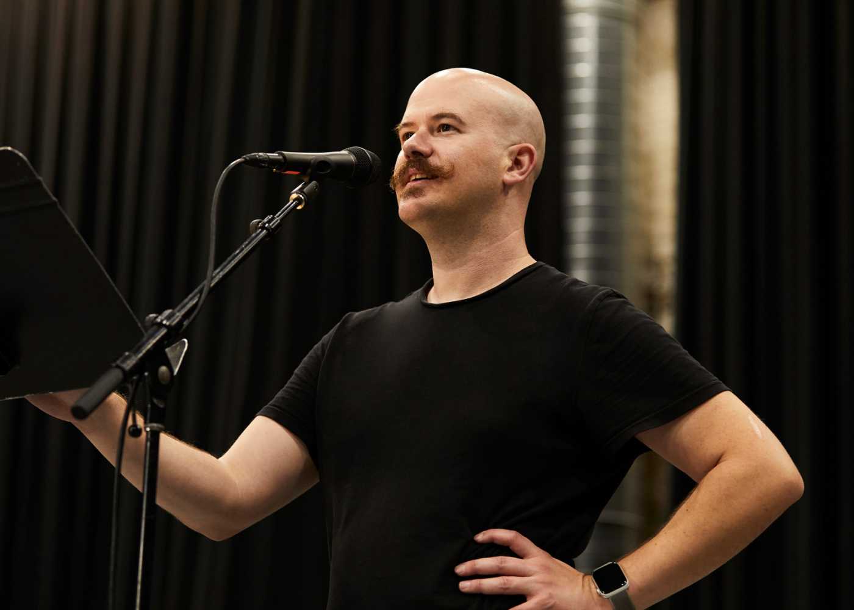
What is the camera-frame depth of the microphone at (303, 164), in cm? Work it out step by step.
Opposite edges: (242, 163), (381, 163)
Physical size across the view ~ 17.5 cm
Size in the image = 381 - 242 = 139 px
Focal length ~ 3310 px
Distance from the camera = focal length * physical size / size in the image = 3310 * 17.5 / 139 = 416.7 cm
